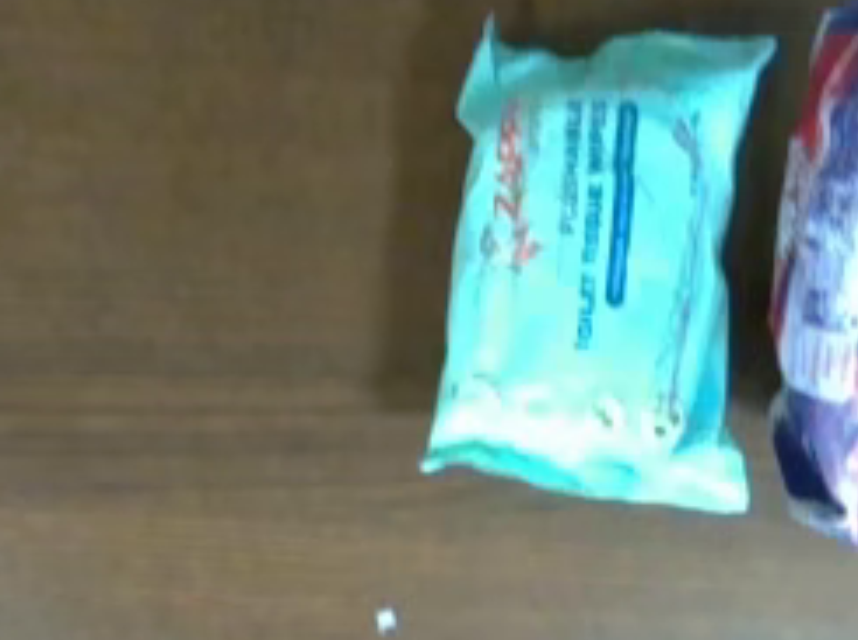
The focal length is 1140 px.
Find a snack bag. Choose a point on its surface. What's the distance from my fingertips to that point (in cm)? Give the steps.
Where the fingertips would meet: pixel (354, 622), depth: about 9.5 cm
Snack bag: pixel (583, 389), depth: about 28.0 cm
Forward = object depth - fingertip depth = 28.0 - 9.5 = 18.5 cm
Right of the fingertips: about 5.4 cm
Down from the fingertips: about 0.8 cm
Straight-line distance = sqrt(forward^2 + right^2 + down^2) = sqrt(18.5^2 + 5.4^2 + 0.8^2) = 19.3 cm
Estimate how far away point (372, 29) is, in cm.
31.8
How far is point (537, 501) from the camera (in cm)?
32.1
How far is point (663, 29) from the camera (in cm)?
31.9
